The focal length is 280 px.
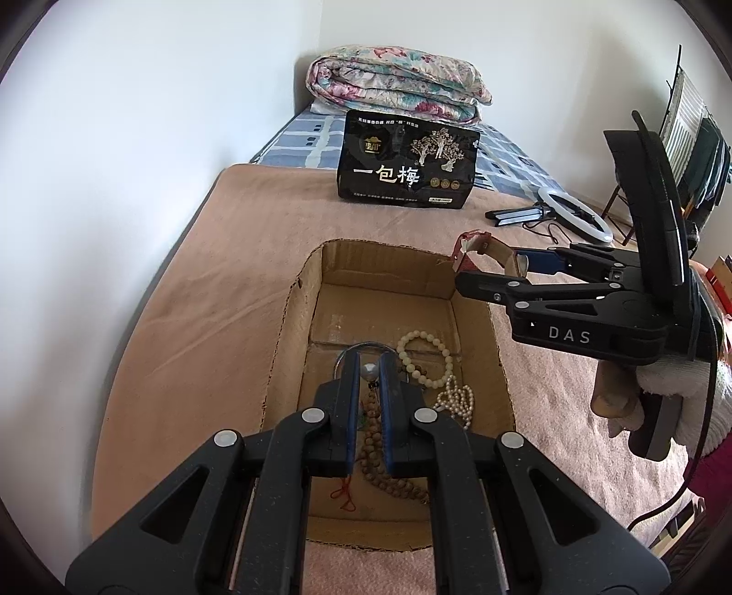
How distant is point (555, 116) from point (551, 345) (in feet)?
6.418

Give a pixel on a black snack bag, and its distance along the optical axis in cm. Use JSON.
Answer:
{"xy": [407, 167], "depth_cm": 42.9}

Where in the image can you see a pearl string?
(458, 398)

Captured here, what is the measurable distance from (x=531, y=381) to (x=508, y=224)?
1.065 feet

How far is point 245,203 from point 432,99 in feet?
3.013

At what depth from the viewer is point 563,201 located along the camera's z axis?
26.10 inches

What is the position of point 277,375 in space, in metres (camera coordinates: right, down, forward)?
(-0.064, 0.063, 0.189)

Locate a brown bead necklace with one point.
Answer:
(375, 466)

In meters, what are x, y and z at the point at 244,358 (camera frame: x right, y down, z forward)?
(-0.117, 0.066, 0.246)

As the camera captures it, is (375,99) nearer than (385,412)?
No

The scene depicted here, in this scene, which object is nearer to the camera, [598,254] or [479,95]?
[598,254]

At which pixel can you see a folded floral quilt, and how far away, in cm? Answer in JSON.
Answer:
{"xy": [394, 87], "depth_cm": 88.1}

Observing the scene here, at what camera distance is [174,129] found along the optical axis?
0.282m

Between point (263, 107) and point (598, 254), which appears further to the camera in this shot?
point (263, 107)

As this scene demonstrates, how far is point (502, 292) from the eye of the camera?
0.488 ft

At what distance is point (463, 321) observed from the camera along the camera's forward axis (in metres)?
0.286

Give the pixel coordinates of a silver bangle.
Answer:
[366,348]

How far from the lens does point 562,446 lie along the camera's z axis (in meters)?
0.209

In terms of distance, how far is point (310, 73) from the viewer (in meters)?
0.789

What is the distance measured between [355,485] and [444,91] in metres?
1.198

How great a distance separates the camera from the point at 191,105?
0.304 m

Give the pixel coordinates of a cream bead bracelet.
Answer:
(423, 353)

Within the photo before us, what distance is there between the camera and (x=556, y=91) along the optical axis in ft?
3.683
